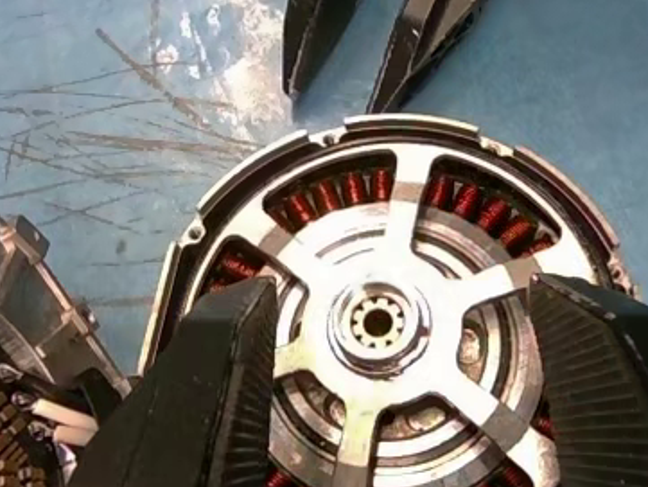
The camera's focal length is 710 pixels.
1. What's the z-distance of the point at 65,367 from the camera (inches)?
5
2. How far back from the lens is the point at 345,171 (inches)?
6
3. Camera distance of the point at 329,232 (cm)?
14
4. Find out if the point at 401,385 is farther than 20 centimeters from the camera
Nope
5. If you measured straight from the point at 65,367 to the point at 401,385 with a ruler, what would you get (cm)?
6
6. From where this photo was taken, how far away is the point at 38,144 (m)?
0.20
